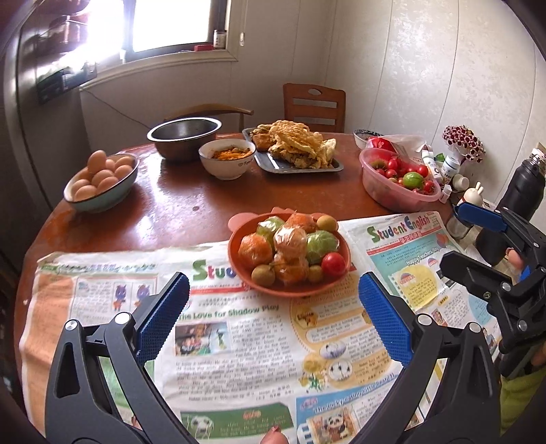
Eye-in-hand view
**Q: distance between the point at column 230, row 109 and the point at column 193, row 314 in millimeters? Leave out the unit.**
1110

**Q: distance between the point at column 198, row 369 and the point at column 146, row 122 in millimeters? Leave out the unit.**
1196

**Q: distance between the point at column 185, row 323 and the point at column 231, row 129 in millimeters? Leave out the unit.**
1163

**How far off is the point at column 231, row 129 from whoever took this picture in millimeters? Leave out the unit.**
1153

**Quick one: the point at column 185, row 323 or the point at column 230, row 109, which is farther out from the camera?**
point at column 230, row 109

